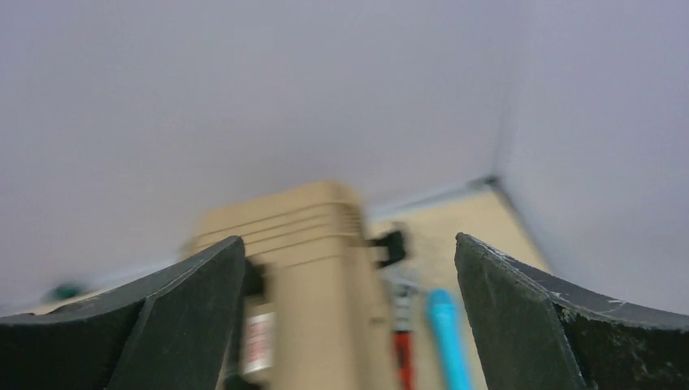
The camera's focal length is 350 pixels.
range delta the point at (x=610, y=54) minus the point at (x=105, y=342):
30cm
range to the point at (x=39, y=111):
49cm
distance from camera to the point at (x=396, y=216):
71cm
distance from camera to the point at (x=333, y=18):
46cm
farther from camera (the point at (x=630, y=298) vs the point at (x=356, y=313)):
the point at (x=630, y=298)
the point at (x=39, y=111) → the point at (x=105, y=342) length:
60cm
